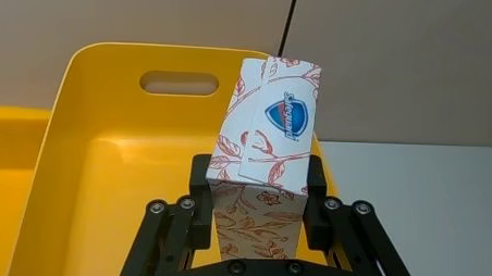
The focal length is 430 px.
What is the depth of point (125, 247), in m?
0.37
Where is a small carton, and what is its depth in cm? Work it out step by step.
Position in the image: (258, 164)
Edges: (212, 154), (307, 164)
Apparent size = √((307 - 212)² + (164 - 154)²) = 96 px
Real size ≈ 3.4 cm
Depth = focal length · real size / apparent size = 430 · 3.4 / 96 = 15.2 cm
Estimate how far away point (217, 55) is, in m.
0.42
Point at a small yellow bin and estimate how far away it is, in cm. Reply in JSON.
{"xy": [121, 145], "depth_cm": 45.7}
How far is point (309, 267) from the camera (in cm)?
12.1
